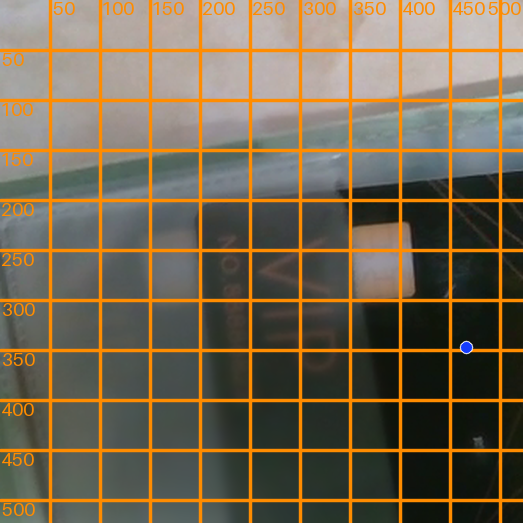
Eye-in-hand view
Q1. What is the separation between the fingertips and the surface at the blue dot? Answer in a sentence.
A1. I estimate 0.030 m.

